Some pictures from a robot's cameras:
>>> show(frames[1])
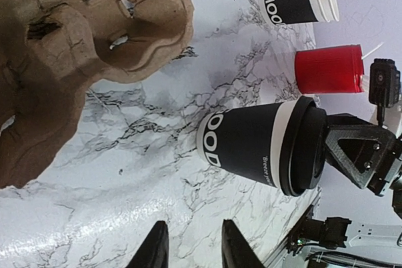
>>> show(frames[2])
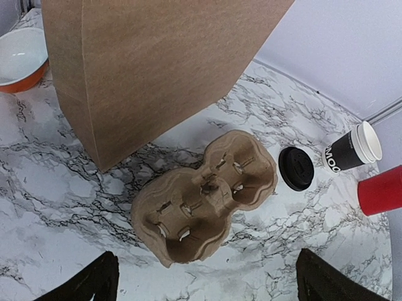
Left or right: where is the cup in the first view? right
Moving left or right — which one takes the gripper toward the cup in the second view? right
